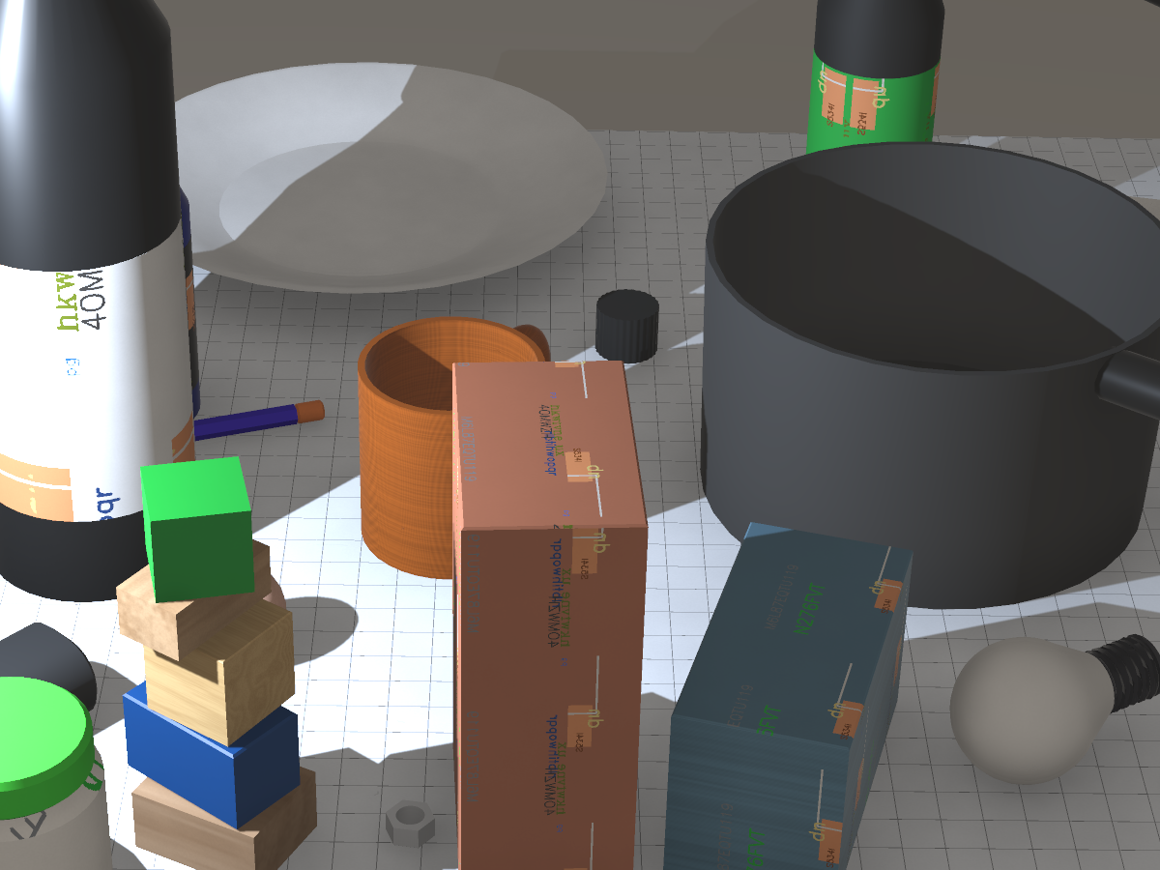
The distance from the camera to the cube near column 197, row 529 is 0.97 metres.
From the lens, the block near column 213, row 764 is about 1.01 metres away.
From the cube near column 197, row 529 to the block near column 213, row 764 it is 0.09 metres.
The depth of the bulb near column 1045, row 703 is 1.06 metres.
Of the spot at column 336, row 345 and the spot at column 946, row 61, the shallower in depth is the spot at column 336, row 345.
